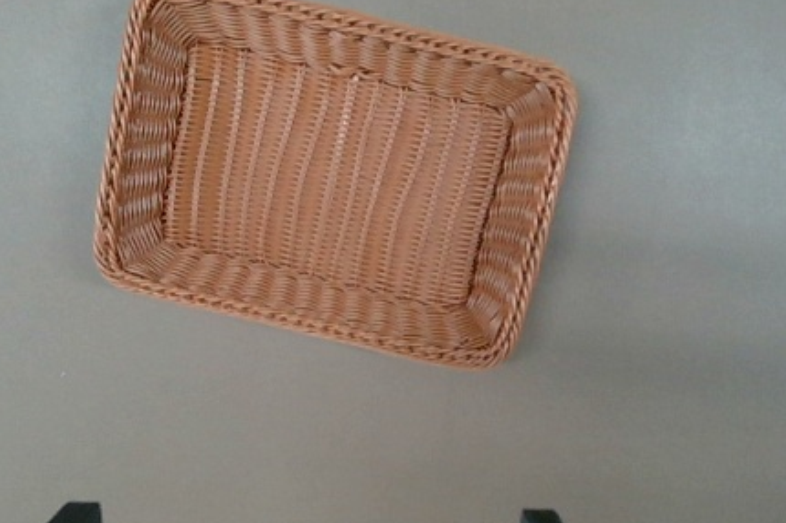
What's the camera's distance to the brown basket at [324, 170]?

The camera is 0.603 metres from the brown basket at [324, 170].

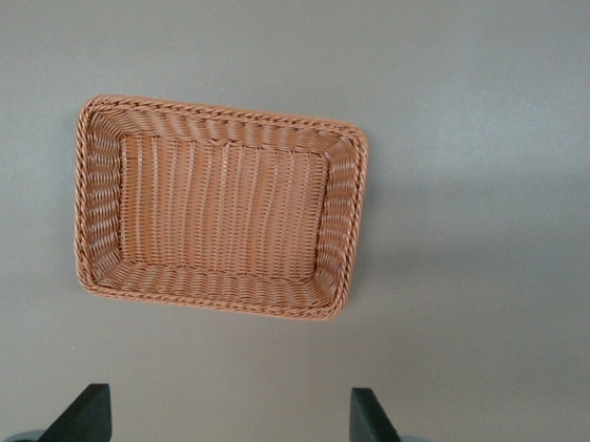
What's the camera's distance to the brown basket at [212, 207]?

The camera is 0.553 metres from the brown basket at [212, 207].

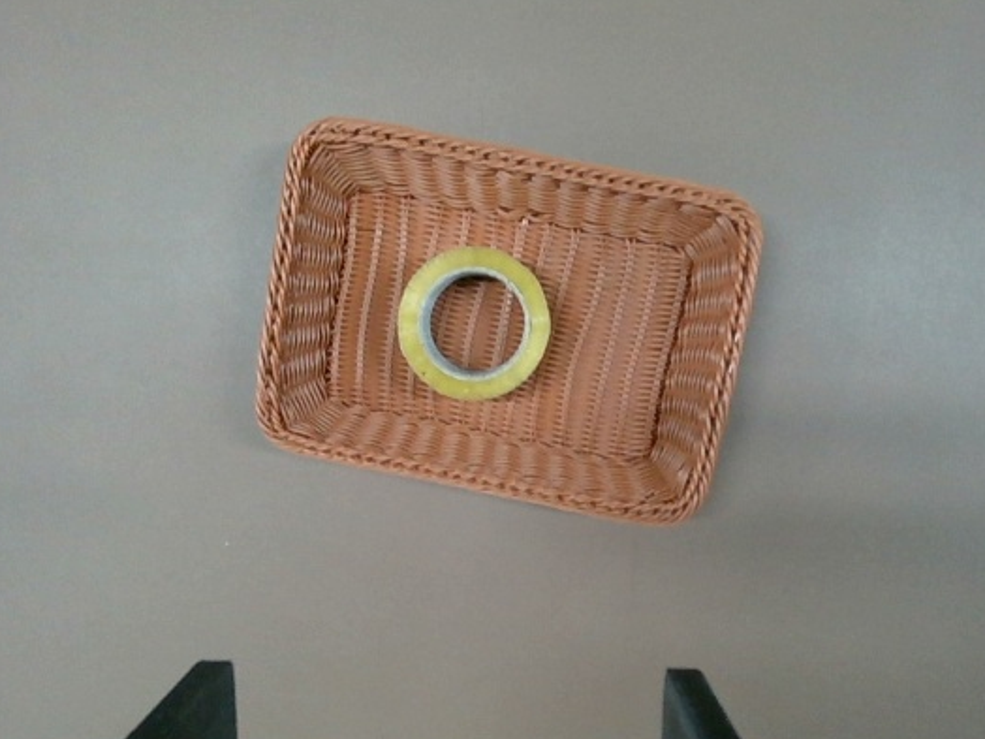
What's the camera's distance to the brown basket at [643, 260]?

The camera is 0.576 metres from the brown basket at [643, 260].

